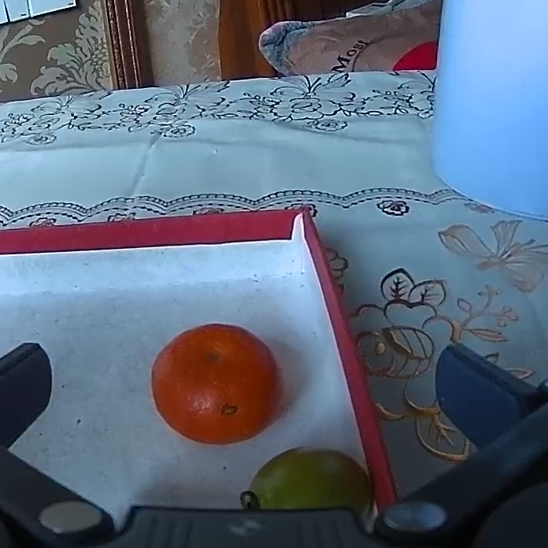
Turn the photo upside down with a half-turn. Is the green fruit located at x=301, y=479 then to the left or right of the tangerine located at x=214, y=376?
Left
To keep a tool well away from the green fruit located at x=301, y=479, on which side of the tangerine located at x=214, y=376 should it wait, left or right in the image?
Left
